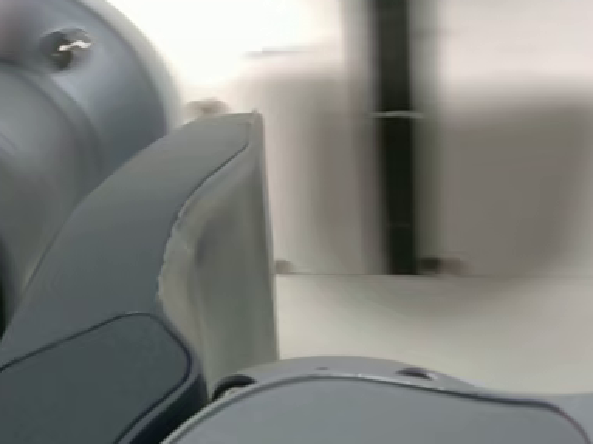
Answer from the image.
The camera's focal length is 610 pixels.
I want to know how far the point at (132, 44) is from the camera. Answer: 18.3 centimeters
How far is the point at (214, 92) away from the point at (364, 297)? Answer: 10.2 centimeters
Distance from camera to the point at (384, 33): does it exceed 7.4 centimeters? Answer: Yes
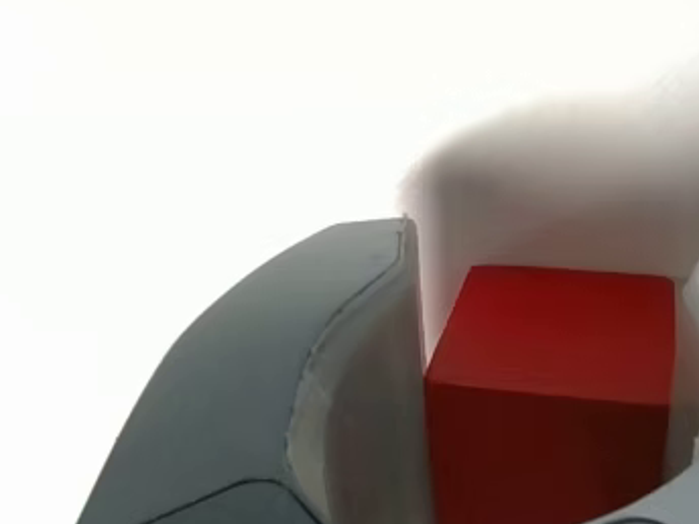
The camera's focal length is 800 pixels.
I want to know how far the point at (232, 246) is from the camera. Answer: 17.9 centimeters
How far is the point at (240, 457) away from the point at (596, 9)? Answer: 9.2 centimeters
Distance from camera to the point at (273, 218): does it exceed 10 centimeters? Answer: Yes
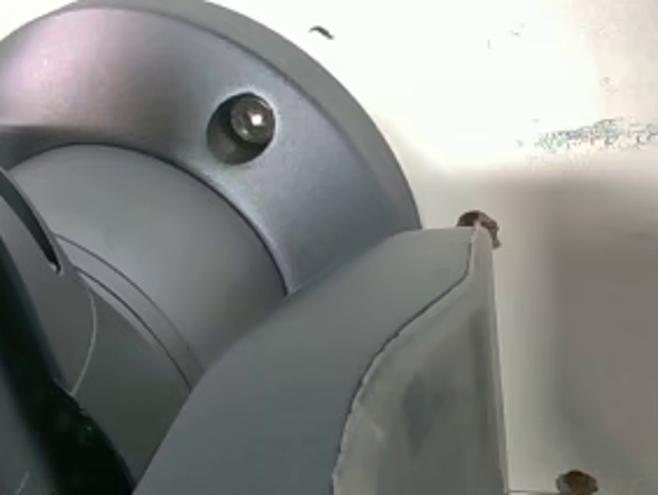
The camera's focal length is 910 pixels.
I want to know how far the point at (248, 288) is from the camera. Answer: 16.9 centimeters
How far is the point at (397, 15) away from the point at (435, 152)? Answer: 2.7 centimeters
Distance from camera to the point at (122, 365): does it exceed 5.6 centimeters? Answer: Yes
